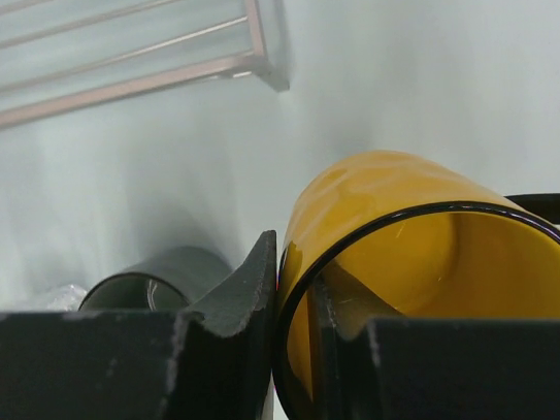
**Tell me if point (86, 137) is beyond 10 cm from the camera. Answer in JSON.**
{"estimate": true}

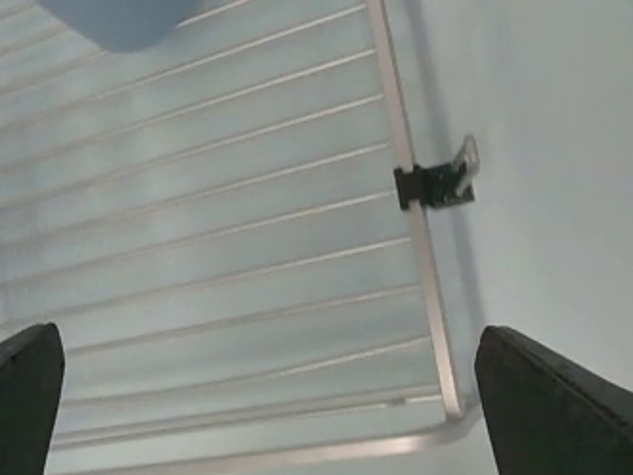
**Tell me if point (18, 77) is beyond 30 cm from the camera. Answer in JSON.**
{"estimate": true}

